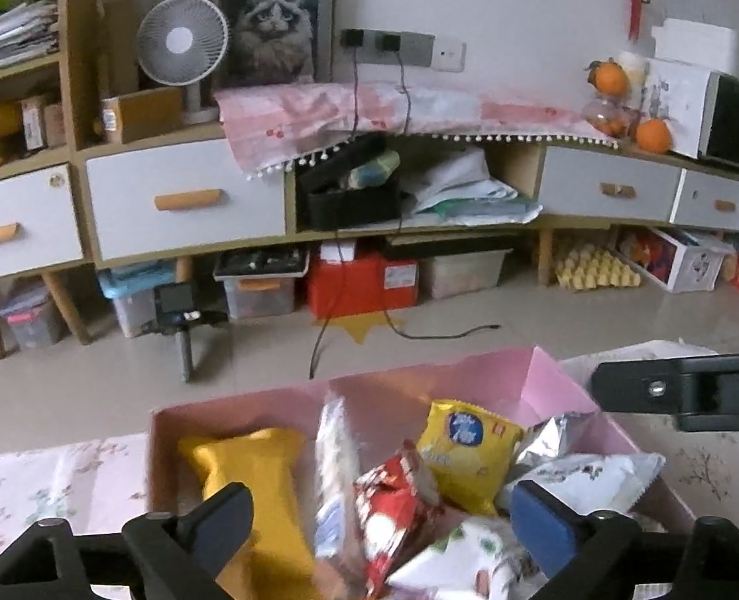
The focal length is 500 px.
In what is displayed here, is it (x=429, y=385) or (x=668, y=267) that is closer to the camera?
(x=429, y=385)

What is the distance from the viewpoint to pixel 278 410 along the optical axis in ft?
0.900

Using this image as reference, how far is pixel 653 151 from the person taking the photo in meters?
1.124

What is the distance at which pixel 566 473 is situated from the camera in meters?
0.217

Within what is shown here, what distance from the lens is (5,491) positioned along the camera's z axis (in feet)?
0.774

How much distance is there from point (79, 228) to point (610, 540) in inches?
36.55

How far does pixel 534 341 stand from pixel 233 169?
68.6 cm

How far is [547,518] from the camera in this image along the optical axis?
0.102 m

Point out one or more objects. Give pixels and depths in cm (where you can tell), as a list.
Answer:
- plain yellow pack [261, 509]
- red pack [394, 509]: 18.1 cm
- pink box [553, 383]: 30.2 cm
- clear white pack [336, 483]
- yellow biscuit pack [469, 451]: 25.3 cm

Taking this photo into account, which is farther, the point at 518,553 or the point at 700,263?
the point at 700,263

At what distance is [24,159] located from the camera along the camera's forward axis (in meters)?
0.709

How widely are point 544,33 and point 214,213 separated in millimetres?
954

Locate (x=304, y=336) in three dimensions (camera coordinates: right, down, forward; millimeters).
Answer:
(-129, 72, 980)

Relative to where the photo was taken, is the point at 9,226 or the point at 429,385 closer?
the point at 429,385

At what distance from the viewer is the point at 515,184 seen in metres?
1.080

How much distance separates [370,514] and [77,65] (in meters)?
0.885

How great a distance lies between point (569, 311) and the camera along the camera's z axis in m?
1.117

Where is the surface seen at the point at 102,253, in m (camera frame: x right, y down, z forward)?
(-0.490, -0.099, 0.819)
